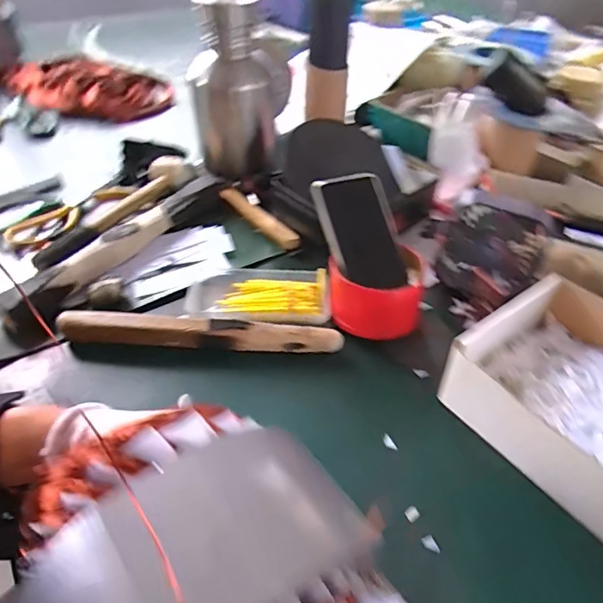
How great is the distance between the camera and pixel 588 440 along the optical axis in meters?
0.390

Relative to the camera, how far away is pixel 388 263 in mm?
660

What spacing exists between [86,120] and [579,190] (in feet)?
2.744

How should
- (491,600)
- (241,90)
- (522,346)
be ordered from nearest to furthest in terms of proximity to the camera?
(491,600), (522,346), (241,90)

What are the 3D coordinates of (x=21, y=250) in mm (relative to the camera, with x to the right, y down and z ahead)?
(-347, -63, 631)

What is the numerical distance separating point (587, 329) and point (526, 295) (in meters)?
0.090

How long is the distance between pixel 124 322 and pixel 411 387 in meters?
0.300

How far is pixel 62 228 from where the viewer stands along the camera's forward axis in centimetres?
65.9

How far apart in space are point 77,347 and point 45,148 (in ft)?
1.784

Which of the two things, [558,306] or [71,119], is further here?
[71,119]

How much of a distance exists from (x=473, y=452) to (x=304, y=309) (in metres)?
0.228

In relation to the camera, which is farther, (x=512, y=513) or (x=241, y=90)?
(x=241, y=90)

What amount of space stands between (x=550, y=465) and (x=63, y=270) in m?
0.523

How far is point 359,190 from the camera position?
572mm

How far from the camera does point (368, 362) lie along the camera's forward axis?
0.505 metres

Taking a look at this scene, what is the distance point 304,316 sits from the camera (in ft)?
1.741

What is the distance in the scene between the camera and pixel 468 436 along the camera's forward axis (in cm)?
43.7

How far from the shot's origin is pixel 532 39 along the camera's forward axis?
3.747 ft

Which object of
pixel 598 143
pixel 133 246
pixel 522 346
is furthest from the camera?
pixel 598 143

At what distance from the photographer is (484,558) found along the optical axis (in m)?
0.418

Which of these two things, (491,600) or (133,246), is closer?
(491,600)

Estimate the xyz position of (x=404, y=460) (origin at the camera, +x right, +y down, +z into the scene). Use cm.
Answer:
(9.8, 15.1, 44.8)

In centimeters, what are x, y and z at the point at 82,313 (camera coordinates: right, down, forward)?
(-22.1, 1.3, 50.9)
